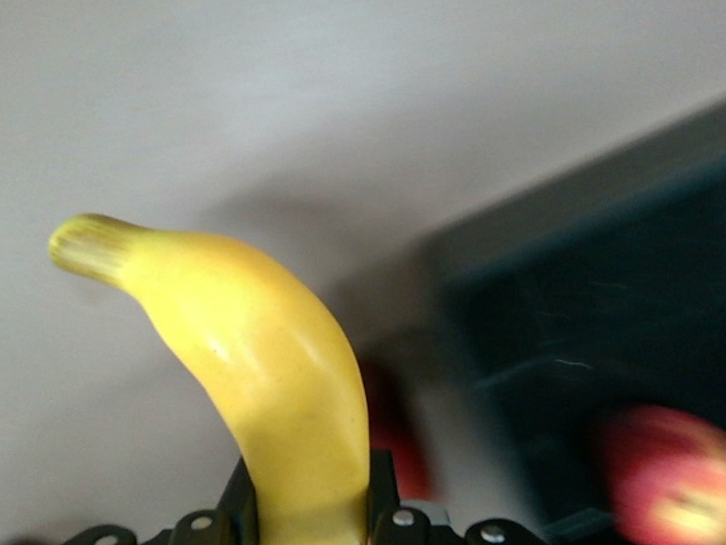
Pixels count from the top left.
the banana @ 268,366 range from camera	0.12 m
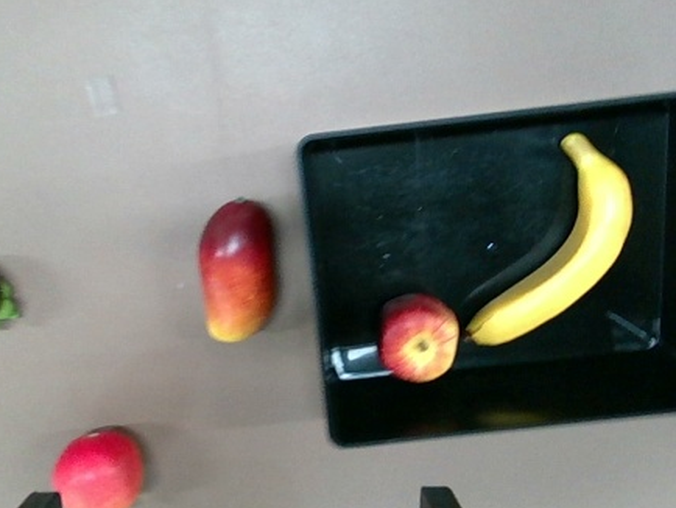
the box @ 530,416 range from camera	0.49 m
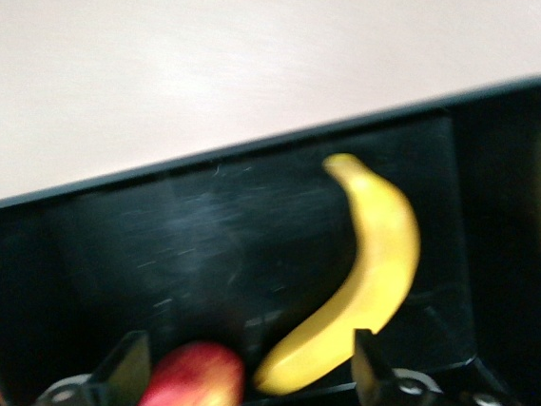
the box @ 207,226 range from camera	0.29 m
